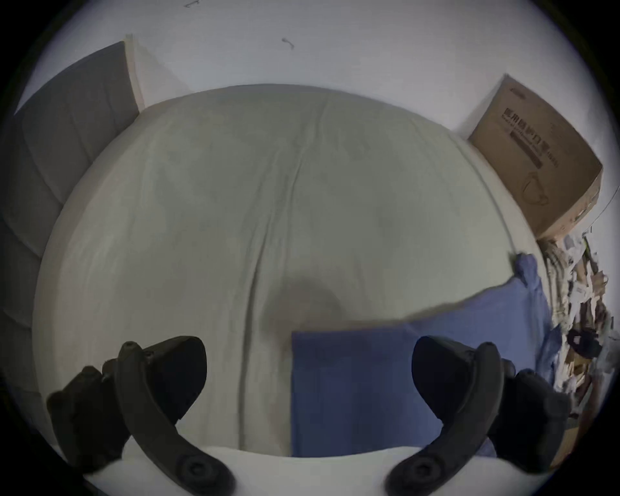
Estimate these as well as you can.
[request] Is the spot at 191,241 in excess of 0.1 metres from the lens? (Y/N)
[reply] Y
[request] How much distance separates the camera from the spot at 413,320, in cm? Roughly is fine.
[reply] I'd estimate 15 centimetres.
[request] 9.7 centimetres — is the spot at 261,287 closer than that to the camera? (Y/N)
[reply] N
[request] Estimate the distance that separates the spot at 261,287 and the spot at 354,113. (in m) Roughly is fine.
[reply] Roughly 0.45 metres.
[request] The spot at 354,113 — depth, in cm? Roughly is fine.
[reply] 37 centimetres, roughly.
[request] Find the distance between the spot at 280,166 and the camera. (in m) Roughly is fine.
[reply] It's 0.22 metres away.
